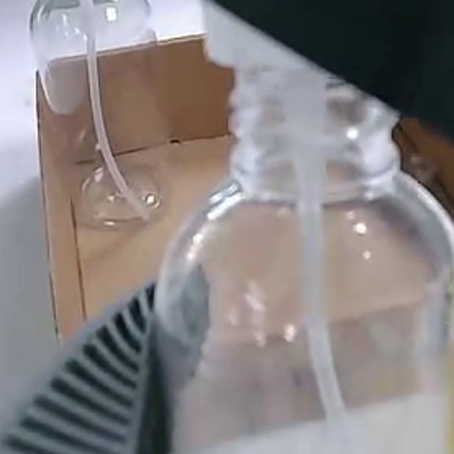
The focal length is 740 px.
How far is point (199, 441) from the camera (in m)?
0.096
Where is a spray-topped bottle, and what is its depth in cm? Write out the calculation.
Location: (92, 12)
Opposite edges: (32, 28), (149, 14)
Span in pixels = sqrt((149 - 32)**2 + (28 - 14)**2) = 118 px
Real span ~ 4.3 cm
Depth = focal length * real span / span in pixels = 740 * 4.3 / 118 = 27.0 cm
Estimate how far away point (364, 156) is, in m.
0.092
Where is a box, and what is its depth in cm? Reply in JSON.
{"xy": [164, 94], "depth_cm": 33.4}
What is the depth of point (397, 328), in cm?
9.1
